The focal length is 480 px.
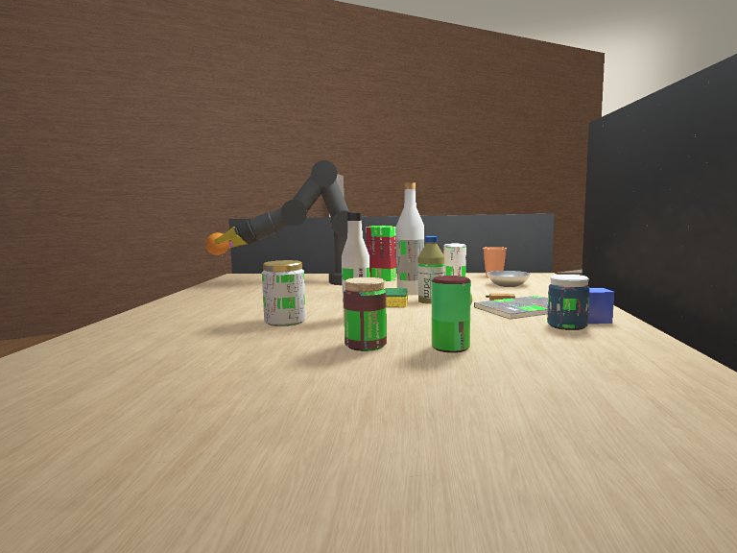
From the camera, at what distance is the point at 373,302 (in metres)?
0.809

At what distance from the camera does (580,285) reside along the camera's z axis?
917 millimetres

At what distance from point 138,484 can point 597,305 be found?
2.840 feet

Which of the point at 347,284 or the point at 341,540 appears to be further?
the point at 347,284

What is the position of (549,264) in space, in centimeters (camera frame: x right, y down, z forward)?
(64.5, -4.3, 172.5)

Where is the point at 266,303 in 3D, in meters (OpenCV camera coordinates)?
(-0.213, 0.057, 1.001)

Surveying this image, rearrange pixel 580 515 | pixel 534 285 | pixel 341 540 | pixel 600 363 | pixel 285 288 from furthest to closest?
pixel 534 285 > pixel 285 288 > pixel 600 363 > pixel 580 515 > pixel 341 540

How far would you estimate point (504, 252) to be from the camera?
1541 mm

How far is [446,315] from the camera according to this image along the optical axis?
79.7cm

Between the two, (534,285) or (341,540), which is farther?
(534,285)

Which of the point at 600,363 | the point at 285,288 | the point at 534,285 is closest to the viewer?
the point at 600,363

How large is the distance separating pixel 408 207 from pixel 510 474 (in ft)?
3.027

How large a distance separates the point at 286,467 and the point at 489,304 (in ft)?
2.466

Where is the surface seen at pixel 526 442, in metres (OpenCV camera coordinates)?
(0.166, 0.174, 0.508)

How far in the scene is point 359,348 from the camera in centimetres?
82.0

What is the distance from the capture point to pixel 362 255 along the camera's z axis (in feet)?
3.311

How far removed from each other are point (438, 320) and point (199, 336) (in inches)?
18.36

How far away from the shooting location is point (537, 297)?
1.194 meters

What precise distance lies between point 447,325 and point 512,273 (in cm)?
74.9

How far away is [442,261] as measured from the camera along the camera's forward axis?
119.0cm

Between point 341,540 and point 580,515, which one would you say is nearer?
point 341,540

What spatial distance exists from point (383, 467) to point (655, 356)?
54.2 centimetres

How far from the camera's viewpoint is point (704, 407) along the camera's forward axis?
0.585 m
